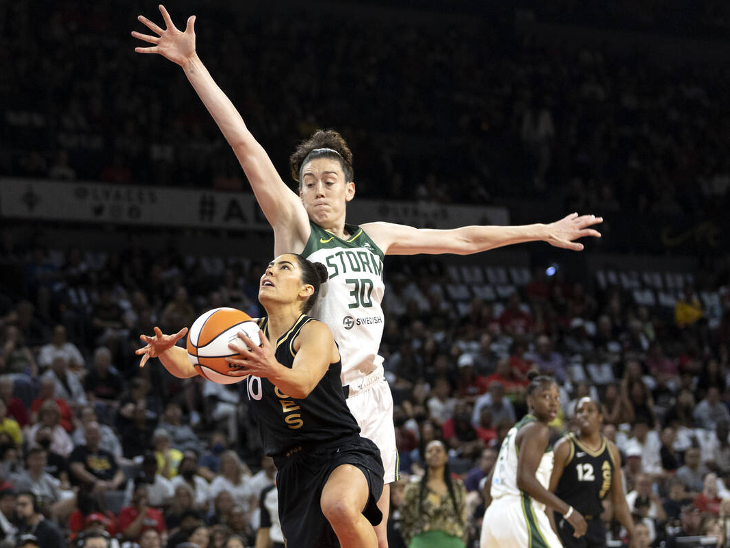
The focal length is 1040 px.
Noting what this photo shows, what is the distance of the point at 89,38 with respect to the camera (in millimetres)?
19764

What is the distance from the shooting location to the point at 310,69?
21784mm

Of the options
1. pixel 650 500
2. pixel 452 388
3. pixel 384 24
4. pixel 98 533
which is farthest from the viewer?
pixel 384 24

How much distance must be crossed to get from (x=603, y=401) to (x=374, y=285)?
441 inches

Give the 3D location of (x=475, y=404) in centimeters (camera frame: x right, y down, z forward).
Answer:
(157, 185, 1474)

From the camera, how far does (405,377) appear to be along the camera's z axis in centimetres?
1525

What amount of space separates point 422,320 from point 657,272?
683 cm

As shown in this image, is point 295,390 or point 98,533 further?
point 98,533

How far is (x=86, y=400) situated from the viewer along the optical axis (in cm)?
1304

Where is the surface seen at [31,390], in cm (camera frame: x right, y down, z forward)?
(-406, 141, 1268)

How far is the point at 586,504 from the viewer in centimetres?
796

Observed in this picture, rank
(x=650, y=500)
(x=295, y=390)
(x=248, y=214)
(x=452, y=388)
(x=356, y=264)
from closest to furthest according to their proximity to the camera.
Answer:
(x=295, y=390), (x=356, y=264), (x=650, y=500), (x=452, y=388), (x=248, y=214)

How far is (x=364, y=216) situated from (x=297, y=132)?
2420mm

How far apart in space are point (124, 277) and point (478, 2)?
13602 mm

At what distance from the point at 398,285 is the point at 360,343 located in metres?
12.8

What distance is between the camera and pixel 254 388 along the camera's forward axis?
4801 mm

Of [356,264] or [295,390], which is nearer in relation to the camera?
[295,390]

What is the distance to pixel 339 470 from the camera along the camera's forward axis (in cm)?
457

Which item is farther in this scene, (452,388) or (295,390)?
(452,388)

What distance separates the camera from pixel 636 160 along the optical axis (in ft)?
77.0

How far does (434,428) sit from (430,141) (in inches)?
401

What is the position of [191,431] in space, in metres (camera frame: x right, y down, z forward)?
(-2.18, 1.98, 13.10)

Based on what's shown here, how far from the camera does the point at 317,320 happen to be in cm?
471
